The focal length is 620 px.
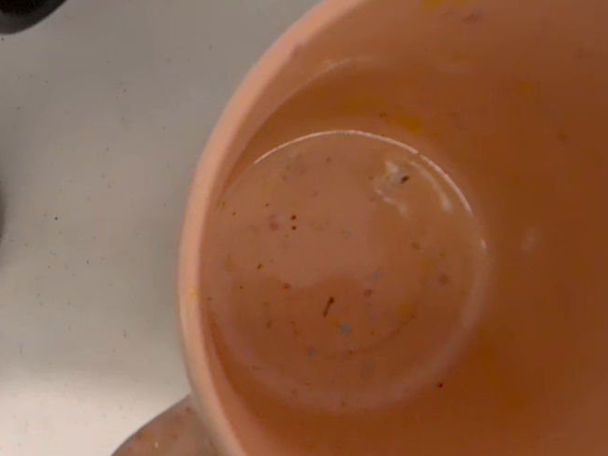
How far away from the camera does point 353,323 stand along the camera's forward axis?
7.28 inches

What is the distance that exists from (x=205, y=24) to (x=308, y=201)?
0.186ft

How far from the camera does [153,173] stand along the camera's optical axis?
0.599 ft

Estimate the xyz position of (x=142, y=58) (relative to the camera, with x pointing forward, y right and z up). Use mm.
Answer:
(183, -47, 47)

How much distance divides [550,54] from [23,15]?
0.099m

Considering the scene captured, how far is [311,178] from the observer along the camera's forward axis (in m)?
0.183

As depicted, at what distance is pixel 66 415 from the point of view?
0.176 m

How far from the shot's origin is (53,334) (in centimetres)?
17.6

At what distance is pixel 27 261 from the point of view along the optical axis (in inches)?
6.86

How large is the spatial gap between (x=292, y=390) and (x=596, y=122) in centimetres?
8.9

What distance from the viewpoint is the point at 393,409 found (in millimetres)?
181

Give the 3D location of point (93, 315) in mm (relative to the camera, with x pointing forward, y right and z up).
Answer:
(178, -62, -24)

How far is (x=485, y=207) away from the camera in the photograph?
0.182 meters

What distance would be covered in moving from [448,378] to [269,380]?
0.145ft

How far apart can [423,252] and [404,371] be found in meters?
0.030

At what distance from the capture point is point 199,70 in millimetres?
186

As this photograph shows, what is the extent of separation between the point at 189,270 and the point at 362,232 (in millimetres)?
98

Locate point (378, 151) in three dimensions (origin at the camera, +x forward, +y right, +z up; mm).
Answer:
(186, 17, 19)
